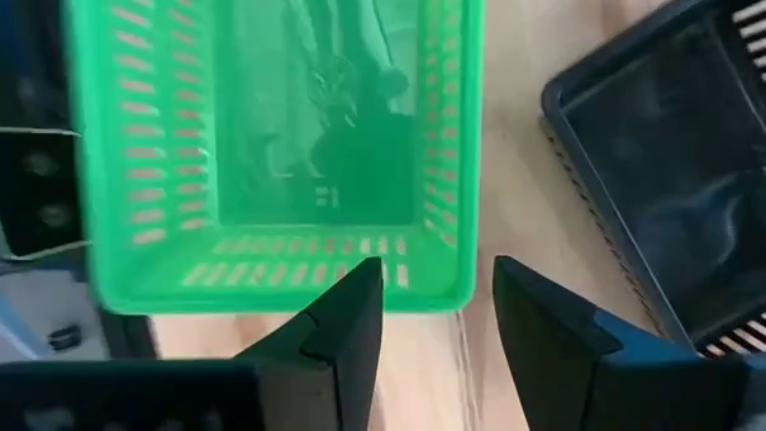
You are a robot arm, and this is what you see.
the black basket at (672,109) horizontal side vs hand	right
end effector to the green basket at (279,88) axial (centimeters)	8
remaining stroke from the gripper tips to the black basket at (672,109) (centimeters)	8
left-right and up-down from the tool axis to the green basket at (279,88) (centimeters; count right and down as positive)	[-6, -4]
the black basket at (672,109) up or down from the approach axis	up
